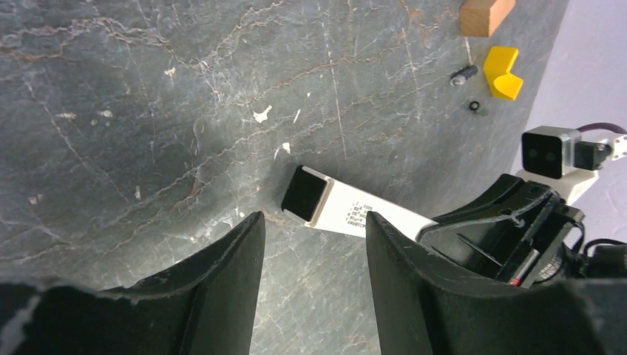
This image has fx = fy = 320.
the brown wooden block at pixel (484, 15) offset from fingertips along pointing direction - 0.174 metres
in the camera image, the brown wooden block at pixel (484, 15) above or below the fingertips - Above
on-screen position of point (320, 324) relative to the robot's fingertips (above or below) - Below
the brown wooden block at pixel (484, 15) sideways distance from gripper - Right: 0.132 metres
